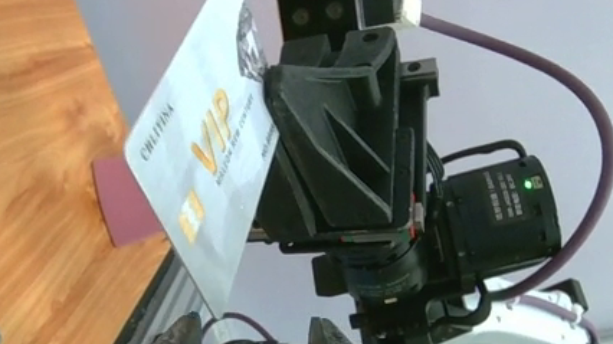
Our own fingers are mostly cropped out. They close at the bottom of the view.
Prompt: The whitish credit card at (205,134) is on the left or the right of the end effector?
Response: left

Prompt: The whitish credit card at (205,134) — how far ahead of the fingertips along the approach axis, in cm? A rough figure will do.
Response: 4 cm

